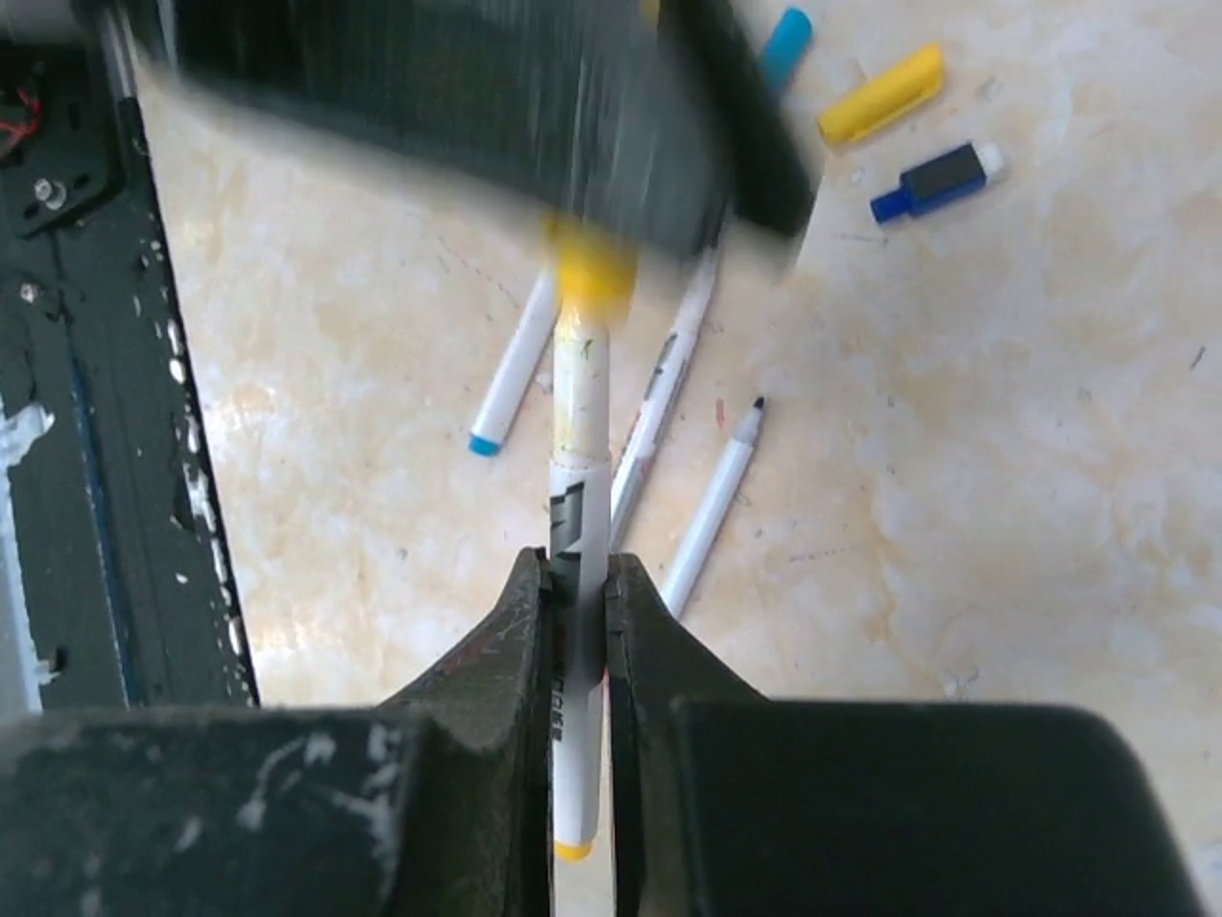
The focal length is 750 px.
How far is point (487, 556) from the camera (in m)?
0.29
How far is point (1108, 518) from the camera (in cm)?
22.0
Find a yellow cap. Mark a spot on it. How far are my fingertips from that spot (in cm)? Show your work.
Where the fingertips would meet: pixel (592, 566), depth ≈ 14.9 cm
Yellow cap: pixel (909, 85), depth ≈ 23.9 cm
Ahead = object depth − fingertip depth = 23.9 − 14.9 = 9.0 cm
Right of the fingertips ≈ 10.0 cm
Down from the fingertips ≈ -14.2 cm
Straight-line distance = √(ahead² + right² + down²) = √(9.0² + 10.0² + (-14.2)²) = 19.6 cm
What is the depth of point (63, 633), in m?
0.35
